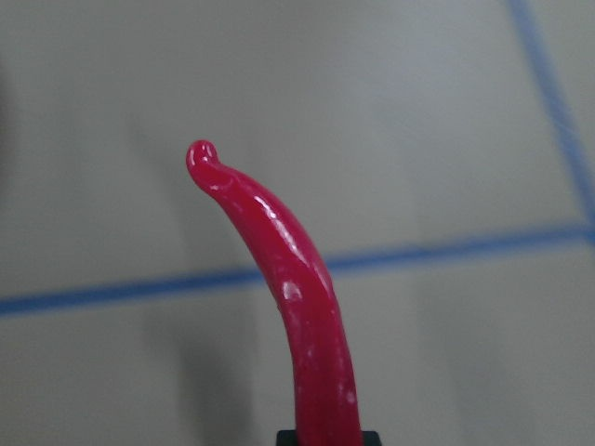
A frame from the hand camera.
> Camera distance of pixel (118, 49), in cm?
27.3 centimeters.
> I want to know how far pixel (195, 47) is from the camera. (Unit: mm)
277 millimeters.
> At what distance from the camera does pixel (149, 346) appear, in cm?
24.3 centimeters.
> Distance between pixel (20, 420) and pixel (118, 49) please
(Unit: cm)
22.2 centimeters.
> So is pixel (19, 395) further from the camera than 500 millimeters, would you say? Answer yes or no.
No.
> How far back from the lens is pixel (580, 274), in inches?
10.0 inches.
